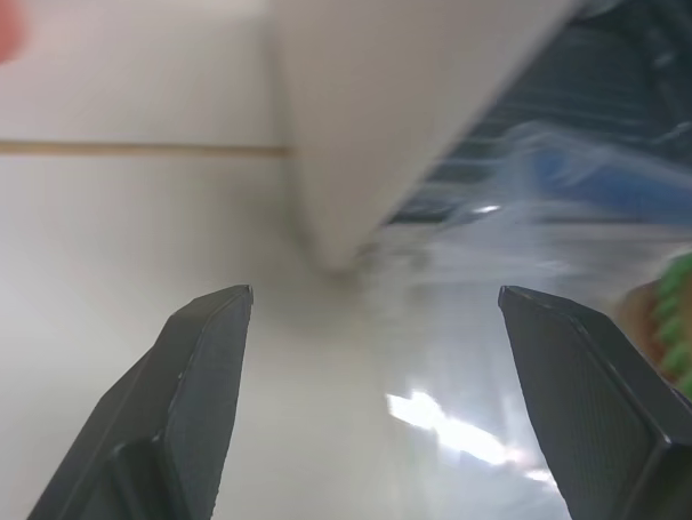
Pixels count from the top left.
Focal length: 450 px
How far off is the point at (517, 290) from whoever took this picture, in centimetres? Digits only.
9.8
How far off is the point at (375, 429) from whoever took this picture, in centimetres? Digits only.
17.4
How far off is the point at (534, 333) from whoever took this picture, in centimetres? Digits only.
8.4
How far off is the point at (384, 396) from whoever took this picture, in centimetres? Digits only.
18.0
How far off is the point at (150, 365) from whoever took this picture, in centimetres? Digits only.
6.6
How far off is the point at (391, 465) from whoever took this picture, in centimetres? Digits only.
17.0
